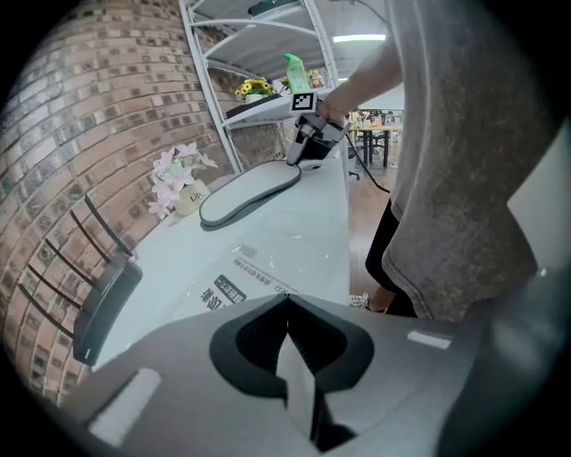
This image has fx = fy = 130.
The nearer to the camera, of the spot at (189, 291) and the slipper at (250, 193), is the spot at (189, 291).
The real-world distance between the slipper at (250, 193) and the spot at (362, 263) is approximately 959 mm.
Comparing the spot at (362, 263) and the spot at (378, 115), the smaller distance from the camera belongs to the spot at (362, 263).
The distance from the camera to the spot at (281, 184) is 300 mm.
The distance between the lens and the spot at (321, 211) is 215 mm.
